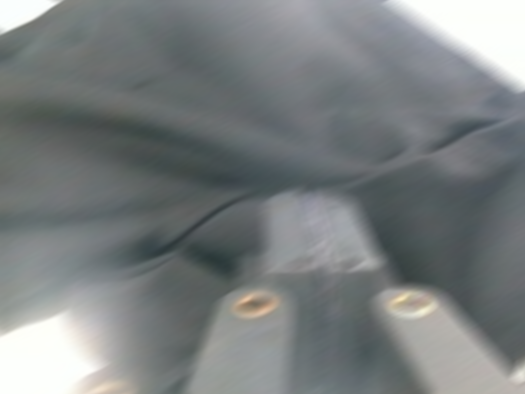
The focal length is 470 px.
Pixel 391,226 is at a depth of 14 centimetres.
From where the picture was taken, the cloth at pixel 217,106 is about 17 centimetres away.
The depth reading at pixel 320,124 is 17 centimetres.
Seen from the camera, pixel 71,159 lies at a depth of 16 centimetres.
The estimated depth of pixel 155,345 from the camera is 12 centimetres.
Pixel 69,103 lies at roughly 16 centimetres from the camera.
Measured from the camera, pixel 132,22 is 18 centimetres away.
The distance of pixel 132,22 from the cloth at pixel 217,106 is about 5 centimetres.
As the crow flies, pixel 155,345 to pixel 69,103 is 9 centimetres.
